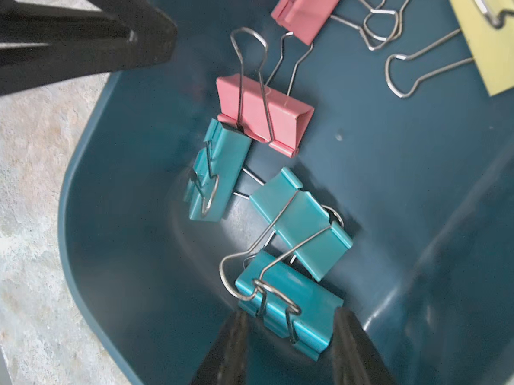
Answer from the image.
Would lining up on the box located at (x=448, y=196) mean heading right? Reply YES or NO. Answer: YES
Is the separation between the teal binder clip located at (x=300, y=303) and the tool tip below 0.84 in? Reply YES or NO. Answer: NO
How far forward of the tool tip is the box located at (x=448, y=196), along the tool axis in inches? Round it. Digits only. Answer: 2
